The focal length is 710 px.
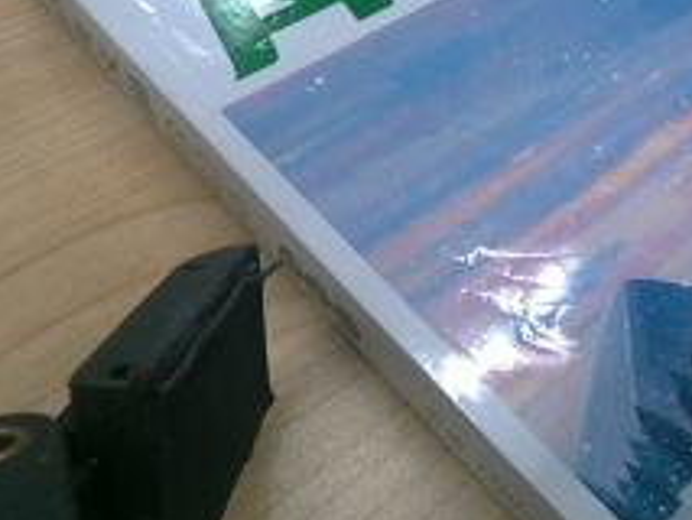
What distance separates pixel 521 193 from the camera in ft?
0.382

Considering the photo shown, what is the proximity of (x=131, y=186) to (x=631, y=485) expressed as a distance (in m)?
0.101

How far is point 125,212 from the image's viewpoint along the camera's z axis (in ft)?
0.440

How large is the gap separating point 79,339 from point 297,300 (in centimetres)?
3.6

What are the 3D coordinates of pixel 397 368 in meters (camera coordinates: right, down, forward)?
(0.008, 0.017, 0.109)

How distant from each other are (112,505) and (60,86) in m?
0.111

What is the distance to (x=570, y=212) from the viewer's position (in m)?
0.114

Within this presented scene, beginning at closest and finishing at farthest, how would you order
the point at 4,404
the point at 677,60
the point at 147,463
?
1. the point at 147,463
2. the point at 4,404
3. the point at 677,60

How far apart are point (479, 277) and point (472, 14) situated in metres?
0.063

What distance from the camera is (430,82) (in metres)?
0.130

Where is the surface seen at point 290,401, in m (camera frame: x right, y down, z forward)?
(-0.008, 0.022, 0.114)

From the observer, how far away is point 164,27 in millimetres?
137

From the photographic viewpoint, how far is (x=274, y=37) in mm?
137

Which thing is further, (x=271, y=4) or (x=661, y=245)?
(x=271, y=4)

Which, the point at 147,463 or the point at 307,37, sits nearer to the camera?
the point at 147,463

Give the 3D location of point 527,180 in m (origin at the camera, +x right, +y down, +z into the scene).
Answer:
(0.031, -0.014, 0.118)

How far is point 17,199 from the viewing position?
0.135m

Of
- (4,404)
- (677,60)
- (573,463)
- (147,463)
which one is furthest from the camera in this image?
(677,60)

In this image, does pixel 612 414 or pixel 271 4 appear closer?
pixel 612 414

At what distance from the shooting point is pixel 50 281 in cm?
12.6

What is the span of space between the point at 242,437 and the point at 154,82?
0.240ft

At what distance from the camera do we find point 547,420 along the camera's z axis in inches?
3.77
